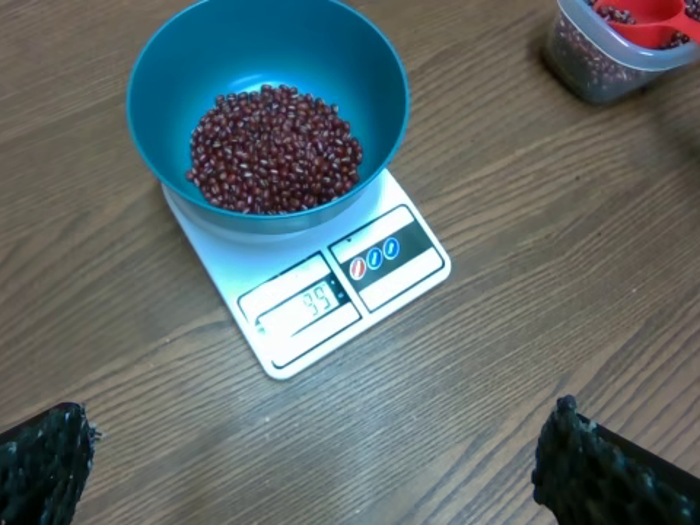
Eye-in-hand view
Question: Determine whether the gripper is lined up with the white kitchen scale @ (312,283) to a tolerance of 4.2 cm.
Answer: no

Question: Distance, please: fingertips to the red scoop @ (662,21). I need it in cm. Number only.
Answer: 43.5

Question: Determine how far the end effector tips are from the blue bowl @ (235,44). I need it in cm. Number only.
Answer: 31.0

Question: Approach-axis distance from fingertips to the white kitchen scale @ (312,283), please. I need it in cm. Number only.
Answer: 21.7

